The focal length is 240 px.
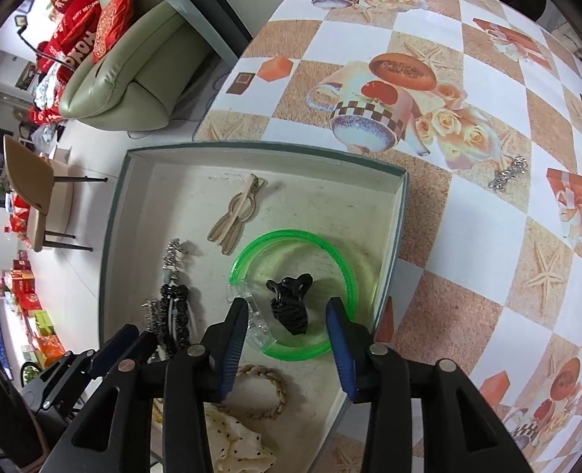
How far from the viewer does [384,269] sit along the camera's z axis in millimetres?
111

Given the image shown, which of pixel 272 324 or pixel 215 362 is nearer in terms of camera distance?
pixel 215 362

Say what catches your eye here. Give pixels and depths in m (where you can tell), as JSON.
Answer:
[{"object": "green bangle", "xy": [347, 275]}, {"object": "cream tray", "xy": [394, 228], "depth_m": 0.108}, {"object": "dotted scrunchie", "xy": [238, 443], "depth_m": 0.114}, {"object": "beige hair clip", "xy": [236, 216], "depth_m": 0.157}]

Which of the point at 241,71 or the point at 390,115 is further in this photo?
the point at 241,71

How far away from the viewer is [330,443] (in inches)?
4.94

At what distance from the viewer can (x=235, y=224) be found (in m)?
0.158

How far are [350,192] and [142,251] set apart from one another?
0.581 feet

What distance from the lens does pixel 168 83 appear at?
0.655m

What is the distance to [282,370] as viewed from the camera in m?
0.138

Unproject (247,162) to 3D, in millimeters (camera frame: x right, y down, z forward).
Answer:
(-28, -48, 149)

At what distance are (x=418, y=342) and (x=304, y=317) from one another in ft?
0.237

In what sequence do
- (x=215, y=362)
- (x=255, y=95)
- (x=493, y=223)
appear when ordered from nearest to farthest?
(x=215, y=362) < (x=493, y=223) < (x=255, y=95)

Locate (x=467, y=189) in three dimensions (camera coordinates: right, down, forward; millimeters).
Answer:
(109, -30, 119)

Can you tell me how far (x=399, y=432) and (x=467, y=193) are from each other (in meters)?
0.136

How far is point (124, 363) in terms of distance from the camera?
63mm

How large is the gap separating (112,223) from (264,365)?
16.7 cm

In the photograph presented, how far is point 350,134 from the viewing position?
14.5 cm

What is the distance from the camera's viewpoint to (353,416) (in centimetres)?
12.4
